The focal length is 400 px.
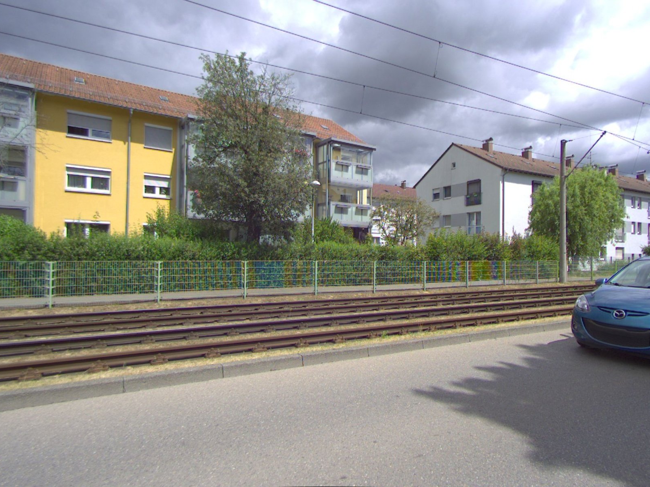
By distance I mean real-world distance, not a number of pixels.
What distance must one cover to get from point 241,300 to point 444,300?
6.36m

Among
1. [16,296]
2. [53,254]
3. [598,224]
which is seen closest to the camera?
[16,296]

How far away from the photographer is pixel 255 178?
14.1m

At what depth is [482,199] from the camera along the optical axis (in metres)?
35.5

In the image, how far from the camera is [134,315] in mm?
8412

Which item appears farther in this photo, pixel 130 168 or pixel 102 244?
pixel 130 168

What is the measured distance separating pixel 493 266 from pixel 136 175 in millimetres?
19923

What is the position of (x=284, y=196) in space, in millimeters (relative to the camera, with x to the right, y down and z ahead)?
(-1518, -1690, 14932)

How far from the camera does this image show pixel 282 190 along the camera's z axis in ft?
53.7

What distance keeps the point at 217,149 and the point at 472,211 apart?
27745mm

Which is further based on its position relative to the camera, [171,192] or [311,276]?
[171,192]

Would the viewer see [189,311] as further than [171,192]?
No

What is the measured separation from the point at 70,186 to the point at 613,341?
73.6ft

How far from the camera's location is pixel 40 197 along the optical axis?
63.3 feet

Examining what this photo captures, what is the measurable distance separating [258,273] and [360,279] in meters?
3.88

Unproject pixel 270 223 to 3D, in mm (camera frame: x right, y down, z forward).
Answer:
(-2034, -736, 15049)

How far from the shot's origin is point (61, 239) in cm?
1223

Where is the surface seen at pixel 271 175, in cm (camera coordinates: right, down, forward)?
(-196, -241, 1492)

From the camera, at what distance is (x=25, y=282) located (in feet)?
32.3

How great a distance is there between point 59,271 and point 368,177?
1882 cm

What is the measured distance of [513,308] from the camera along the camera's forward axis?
9739mm

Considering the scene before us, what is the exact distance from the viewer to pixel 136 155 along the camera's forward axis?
2159cm

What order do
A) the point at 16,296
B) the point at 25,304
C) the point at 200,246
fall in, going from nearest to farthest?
the point at 25,304, the point at 16,296, the point at 200,246
